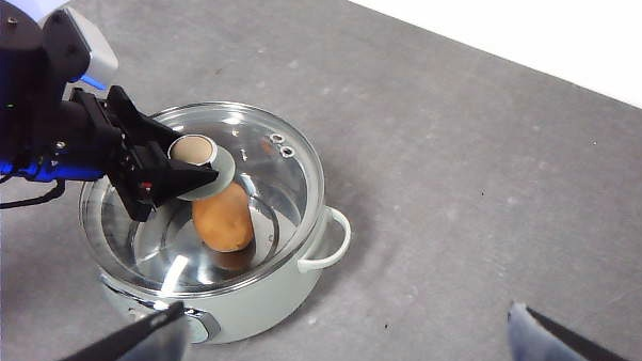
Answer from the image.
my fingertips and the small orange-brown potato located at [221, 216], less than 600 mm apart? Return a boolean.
true

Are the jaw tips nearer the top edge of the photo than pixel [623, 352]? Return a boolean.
true

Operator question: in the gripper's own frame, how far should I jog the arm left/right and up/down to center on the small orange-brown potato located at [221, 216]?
134 mm left and 106 mm down

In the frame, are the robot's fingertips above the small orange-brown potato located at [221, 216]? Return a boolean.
false

